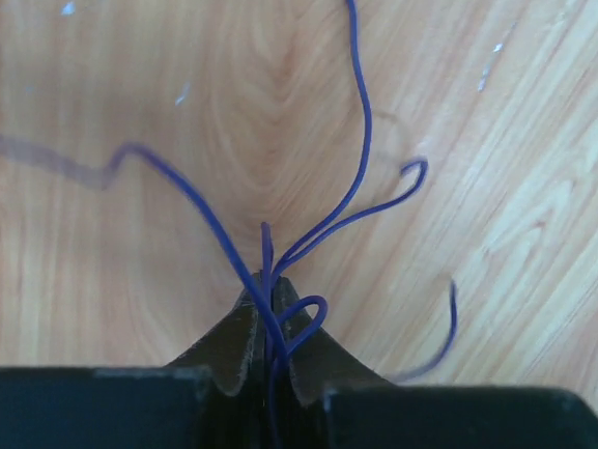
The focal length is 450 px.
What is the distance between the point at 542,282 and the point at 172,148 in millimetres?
130

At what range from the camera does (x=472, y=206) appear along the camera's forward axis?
14.4 centimetres

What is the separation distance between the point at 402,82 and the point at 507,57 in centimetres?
2.8

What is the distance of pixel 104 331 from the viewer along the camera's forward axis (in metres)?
0.174

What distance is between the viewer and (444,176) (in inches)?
5.52

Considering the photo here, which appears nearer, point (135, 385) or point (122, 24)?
point (135, 385)

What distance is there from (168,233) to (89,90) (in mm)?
52

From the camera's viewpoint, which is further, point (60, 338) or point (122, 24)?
point (60, 338)

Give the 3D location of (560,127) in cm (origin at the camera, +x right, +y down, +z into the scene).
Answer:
(7.5, -2.8, 13.2)

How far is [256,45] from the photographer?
5.02 inches

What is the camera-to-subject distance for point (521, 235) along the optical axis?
0.147m

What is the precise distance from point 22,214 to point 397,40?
0.452ft

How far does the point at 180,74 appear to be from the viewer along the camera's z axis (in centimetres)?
13.2

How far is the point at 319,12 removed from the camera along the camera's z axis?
123 millimetres

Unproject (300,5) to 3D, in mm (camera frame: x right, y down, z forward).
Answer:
(0, -60, 123)

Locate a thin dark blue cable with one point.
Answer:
[368, 125]

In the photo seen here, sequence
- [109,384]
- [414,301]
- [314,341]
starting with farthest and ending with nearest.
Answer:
[414,301] → [314,341] → [109,384]

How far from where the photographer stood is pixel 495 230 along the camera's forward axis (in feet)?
0.481
